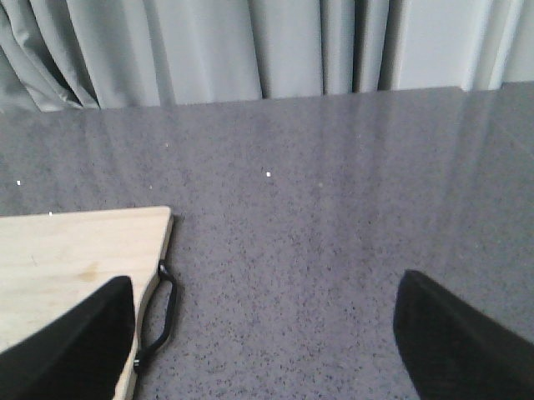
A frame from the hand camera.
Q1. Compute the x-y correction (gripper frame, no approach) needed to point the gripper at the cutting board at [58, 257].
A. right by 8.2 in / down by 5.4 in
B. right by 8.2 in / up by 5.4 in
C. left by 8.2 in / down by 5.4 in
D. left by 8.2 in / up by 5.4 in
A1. C

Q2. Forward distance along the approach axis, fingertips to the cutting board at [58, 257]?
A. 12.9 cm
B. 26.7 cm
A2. B

